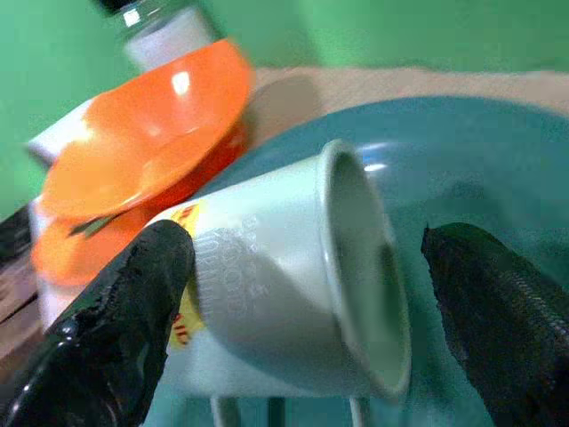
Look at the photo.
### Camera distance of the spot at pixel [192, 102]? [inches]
12.2 inches

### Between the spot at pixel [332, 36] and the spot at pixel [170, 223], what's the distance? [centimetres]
21.3 centimetres

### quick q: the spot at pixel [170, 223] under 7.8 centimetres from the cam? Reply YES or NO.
NO

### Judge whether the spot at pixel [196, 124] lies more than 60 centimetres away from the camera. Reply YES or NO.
NO

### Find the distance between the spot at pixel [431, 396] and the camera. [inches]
4.2 inches

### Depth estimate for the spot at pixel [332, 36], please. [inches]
10.1 inches

